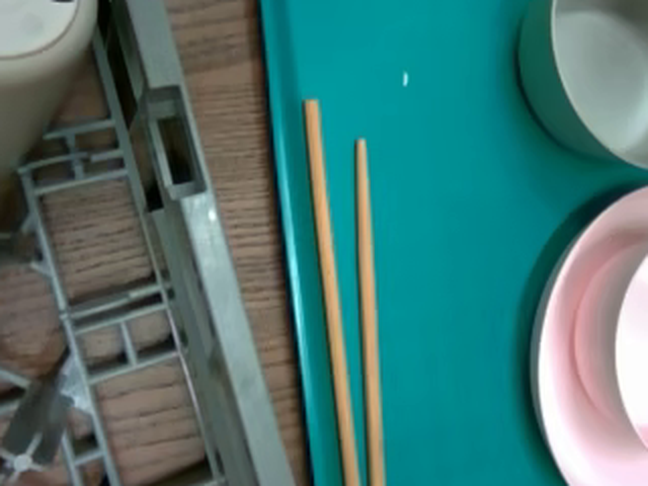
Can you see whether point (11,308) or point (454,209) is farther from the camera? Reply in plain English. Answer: Point (454,209) is the more distant one.
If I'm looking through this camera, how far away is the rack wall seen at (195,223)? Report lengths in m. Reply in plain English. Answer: I'd estimate 0.179 m.
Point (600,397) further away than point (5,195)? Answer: Yes.
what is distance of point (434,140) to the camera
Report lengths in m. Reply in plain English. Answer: Close to 0.308 m.
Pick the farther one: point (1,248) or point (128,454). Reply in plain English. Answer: Point (128,454) lies farther out.
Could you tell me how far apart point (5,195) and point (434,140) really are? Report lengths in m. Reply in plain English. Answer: It's about 0.180 m.
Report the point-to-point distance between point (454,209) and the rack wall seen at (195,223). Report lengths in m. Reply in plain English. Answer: About 0.165 m apart.
